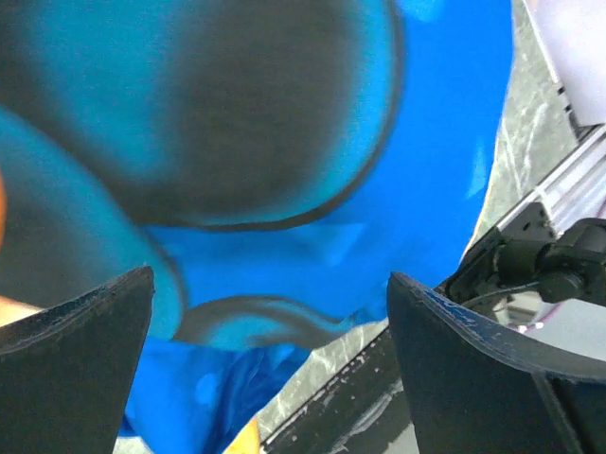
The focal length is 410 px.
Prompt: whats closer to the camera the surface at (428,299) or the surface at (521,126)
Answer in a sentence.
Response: The surface at (428,299) is closer.

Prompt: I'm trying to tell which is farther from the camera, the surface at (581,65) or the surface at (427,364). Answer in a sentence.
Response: The surface at (581,65) is further.

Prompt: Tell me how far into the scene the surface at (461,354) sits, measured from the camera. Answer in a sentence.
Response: It's about 0.088 metres away.

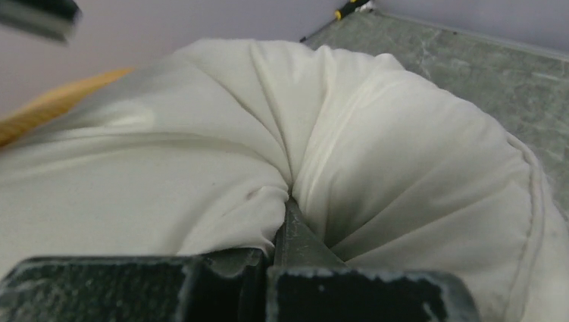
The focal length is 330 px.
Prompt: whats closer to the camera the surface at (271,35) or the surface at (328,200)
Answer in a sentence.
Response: The surface at (328,200) is closer.

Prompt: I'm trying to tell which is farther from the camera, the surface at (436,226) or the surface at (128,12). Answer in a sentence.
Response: The surface at (128,12) is further.

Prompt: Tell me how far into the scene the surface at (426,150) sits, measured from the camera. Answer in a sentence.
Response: It's about 0.111 metres away.

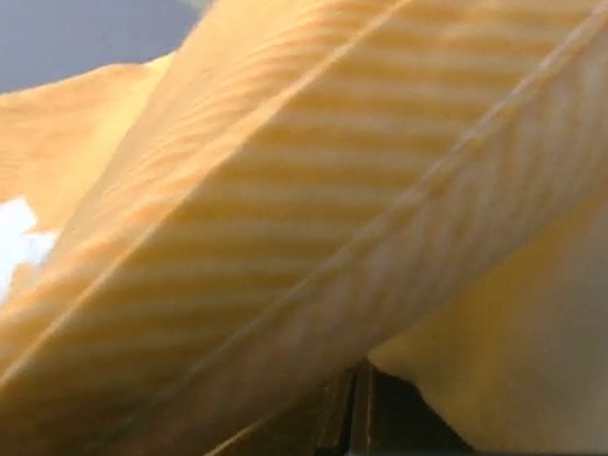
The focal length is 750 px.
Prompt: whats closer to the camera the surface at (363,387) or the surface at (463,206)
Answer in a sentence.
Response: The surface at (463,206) is closer.

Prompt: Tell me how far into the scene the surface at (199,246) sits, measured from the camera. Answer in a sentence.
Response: It's about 0.077 metres away.

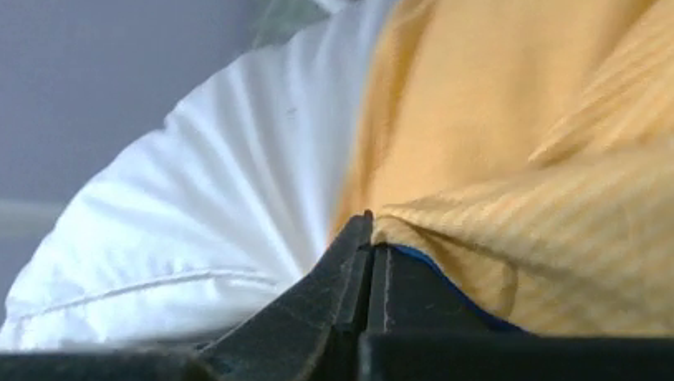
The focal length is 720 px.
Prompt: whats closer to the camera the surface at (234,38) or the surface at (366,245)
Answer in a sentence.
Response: The surface at (366,245) is closer.

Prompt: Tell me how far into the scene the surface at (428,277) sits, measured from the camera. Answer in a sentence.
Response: It's about 0.106 metres away.

